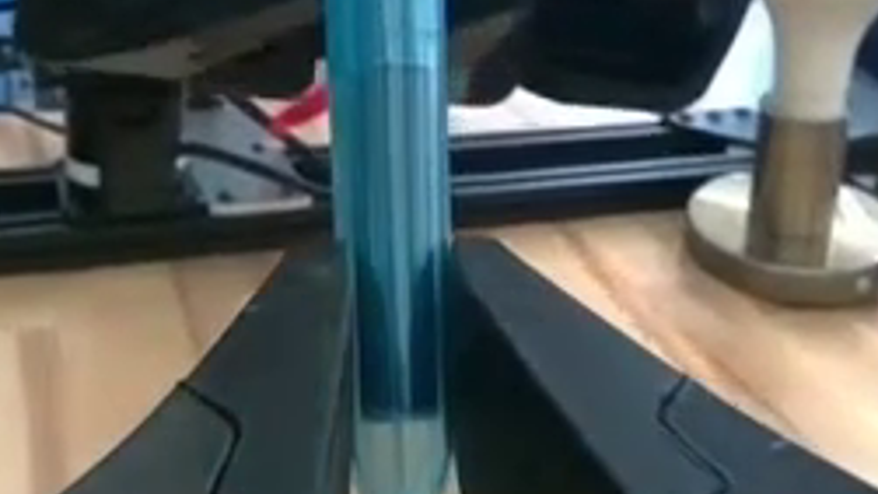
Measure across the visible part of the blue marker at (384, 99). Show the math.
True span ~ 1.0 cm
Opposite edges: (334, 99), (445, 99)
Span in pixels = 445 - 334 = 111 px
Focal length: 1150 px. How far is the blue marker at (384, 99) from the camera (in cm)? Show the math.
Distance = focal length * true span / span in pixels = 1150 * 1.0 / 111 = 10.4 cm
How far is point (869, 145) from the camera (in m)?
0.61
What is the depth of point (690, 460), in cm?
6.5
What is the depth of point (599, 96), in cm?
23.8
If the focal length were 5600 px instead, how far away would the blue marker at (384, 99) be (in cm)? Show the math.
Distance = focal length * true span / span in pixels = 5600 * 1.0 / 111 = 50.5 cm
